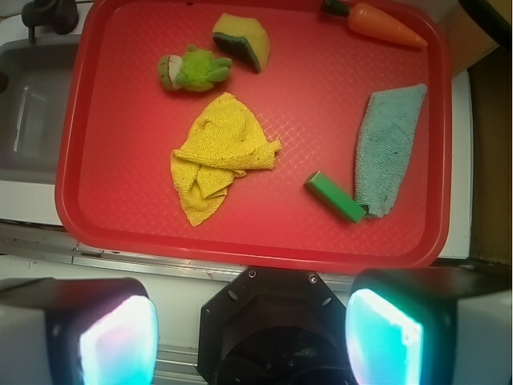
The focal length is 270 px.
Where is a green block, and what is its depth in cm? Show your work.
Position in the image: (334, 196)
Edges: (310, 177), (361, 219)
Apparent size = √((361 - 310)² + (219 - 177)²) = 66 px
Real size ≈ 6.4 cm
Distance from the camera = focal length × real size / apparent size = 270 × 6.4 / 66 = 26.2 cm
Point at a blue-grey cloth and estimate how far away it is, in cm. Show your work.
Position in the image: (389, 148)
Edges: (367, 216), (398, 88)
Apparent size = √((398 - 367)² + (216 - 88)²) = 132 px
Real size ≈ 14.0 cm
Distance from the camera = focal length × real size / apparent size = 270 × 14.0 / 132 = 28.6 cm
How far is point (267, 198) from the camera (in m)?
0.28
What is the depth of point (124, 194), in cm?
29.1
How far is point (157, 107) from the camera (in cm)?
29.5
